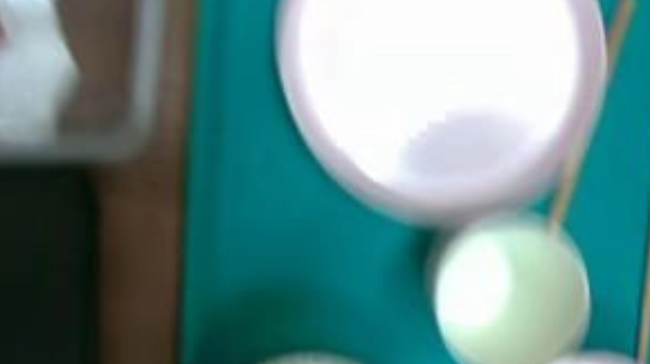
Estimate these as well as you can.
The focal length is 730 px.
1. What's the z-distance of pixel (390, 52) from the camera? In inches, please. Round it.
16 inches
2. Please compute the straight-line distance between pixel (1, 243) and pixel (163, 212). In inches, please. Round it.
3 inches
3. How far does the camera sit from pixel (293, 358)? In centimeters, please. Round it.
42 centimeters
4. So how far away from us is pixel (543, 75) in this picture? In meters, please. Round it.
0.42 meters
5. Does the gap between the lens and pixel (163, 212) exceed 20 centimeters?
yes
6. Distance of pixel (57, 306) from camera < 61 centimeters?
yes
